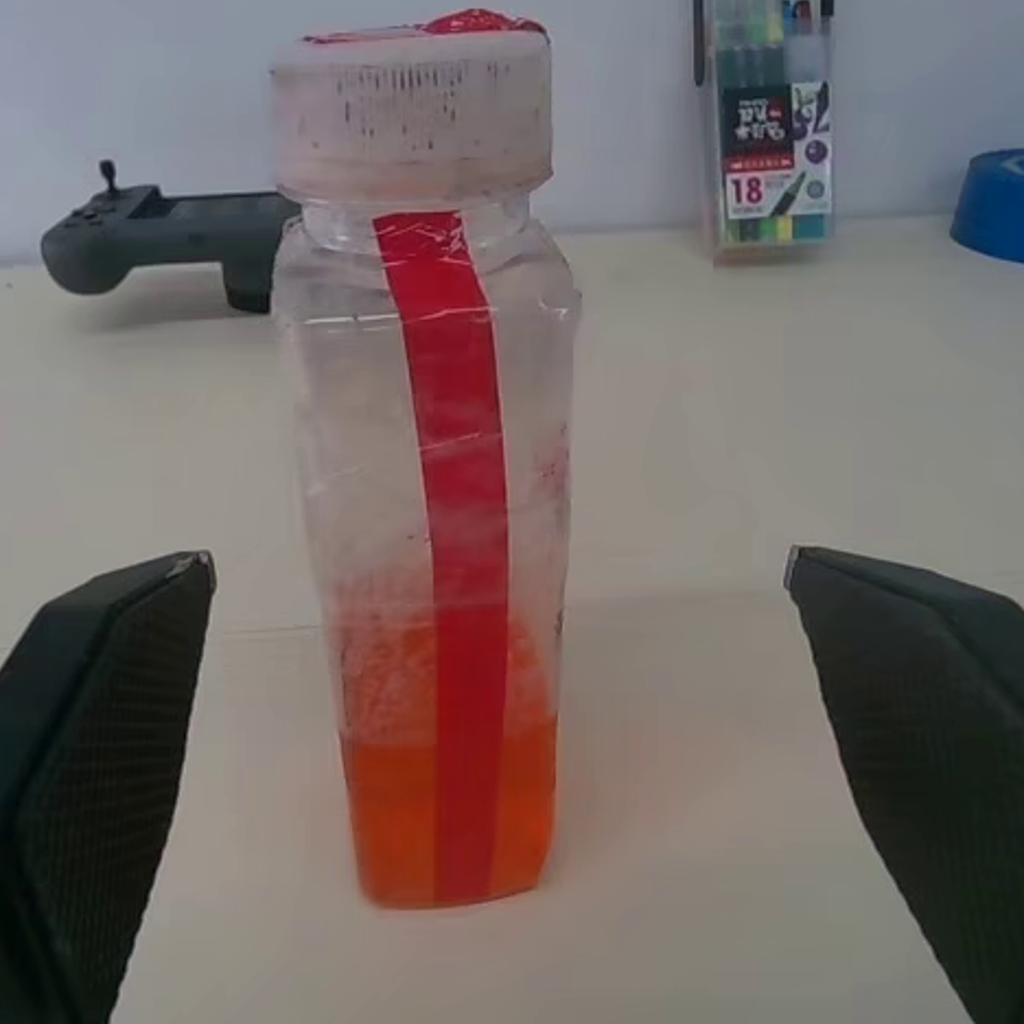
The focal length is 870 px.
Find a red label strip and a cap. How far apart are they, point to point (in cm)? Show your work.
Red label strip: pixel (440, 300), depth ≈ 11.3 cm
Cap: pixel (421, 114), depth ≈ 10.7 cm
Offset in the image plane ≈ 2.2 cm
Depth offset = 11.3 − 10.7 = 0.6 cm
Straight-line distance = √(offset in the image plane² + depth offset²) = √(2.2² + 0.6²) = 2.3 cm
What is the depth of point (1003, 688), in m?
0.067
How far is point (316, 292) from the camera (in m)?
0.113
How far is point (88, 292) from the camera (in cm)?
43.9
